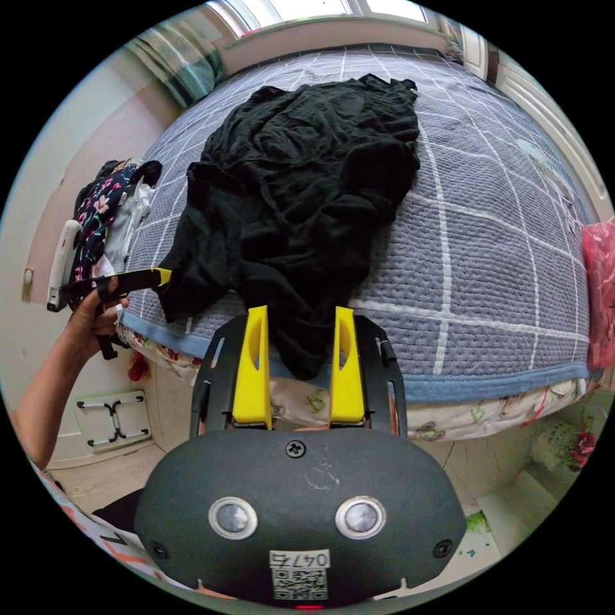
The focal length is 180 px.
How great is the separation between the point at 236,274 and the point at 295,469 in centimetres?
18.9

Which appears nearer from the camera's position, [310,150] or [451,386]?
[451,386]

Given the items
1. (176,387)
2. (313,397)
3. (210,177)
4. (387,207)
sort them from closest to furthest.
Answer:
1. (387,207)
2. (313,397)
3. (210,177)
4. (176,387)

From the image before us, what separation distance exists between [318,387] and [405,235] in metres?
0.183

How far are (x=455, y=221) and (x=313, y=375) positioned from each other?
9.21 inches

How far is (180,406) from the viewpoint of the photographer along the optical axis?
0.760m

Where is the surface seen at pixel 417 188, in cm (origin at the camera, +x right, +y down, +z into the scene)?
(13.0, -14.8, 16.2)

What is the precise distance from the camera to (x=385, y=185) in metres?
0.143

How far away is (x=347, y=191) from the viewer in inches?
5.73

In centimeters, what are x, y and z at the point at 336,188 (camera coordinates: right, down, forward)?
(3.0, -13.5, 16.8)

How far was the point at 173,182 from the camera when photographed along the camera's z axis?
0.297 metres

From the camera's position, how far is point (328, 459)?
4.2 centimetres

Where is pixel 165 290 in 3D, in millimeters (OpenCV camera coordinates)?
(-195, -28, 196)

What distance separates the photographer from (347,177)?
0.144 metres

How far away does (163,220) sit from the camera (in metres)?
0.277

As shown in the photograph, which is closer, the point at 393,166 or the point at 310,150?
the point at 393,166

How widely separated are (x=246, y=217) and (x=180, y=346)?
20.1cm

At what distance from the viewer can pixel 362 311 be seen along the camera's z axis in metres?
0.165

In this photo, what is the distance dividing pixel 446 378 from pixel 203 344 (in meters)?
0.282

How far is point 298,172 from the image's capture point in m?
0.188

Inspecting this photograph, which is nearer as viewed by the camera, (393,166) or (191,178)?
(393,166)

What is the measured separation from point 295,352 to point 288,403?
7.4 centimetres

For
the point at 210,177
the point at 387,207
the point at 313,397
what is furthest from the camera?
the point at 210,177
